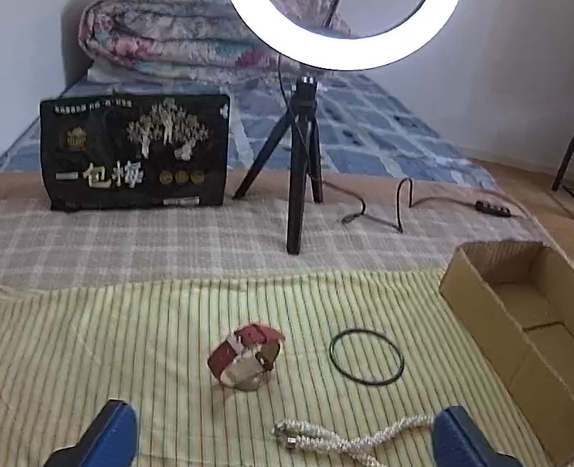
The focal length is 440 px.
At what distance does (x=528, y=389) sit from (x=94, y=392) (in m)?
0.371

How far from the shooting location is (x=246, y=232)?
52.4 cm

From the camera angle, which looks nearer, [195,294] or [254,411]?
[254,411]

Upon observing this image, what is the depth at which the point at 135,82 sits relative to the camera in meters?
1.083

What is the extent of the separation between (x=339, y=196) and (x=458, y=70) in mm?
1465

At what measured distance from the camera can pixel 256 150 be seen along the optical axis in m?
0.789

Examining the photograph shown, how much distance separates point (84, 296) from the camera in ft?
1.236

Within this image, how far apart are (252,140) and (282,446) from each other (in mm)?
638

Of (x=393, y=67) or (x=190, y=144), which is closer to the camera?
(x=190, y=144)

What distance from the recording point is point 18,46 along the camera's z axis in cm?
69.0

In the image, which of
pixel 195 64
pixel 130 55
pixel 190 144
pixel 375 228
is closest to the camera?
pixel 190 144

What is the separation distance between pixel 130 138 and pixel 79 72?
879 millimetres

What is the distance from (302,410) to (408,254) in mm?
283

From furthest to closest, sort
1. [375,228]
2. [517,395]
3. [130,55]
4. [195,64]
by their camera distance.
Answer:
[195,64]
[130,55]
[375,228]
[517,395]

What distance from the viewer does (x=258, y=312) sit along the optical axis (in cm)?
40.6

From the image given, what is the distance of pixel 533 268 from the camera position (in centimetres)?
50.7

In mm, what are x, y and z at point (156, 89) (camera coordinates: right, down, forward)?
(-332, -382, 1061)

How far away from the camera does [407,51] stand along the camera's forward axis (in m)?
0.450

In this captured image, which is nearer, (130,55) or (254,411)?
(254,411)

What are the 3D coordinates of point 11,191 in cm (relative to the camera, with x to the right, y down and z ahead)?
(-38.0, -7.1, 52.1)

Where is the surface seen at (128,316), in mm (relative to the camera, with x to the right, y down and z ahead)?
(-144, 72, 373)

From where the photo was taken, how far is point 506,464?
7.4 centimetres

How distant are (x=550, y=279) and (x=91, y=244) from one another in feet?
1.829
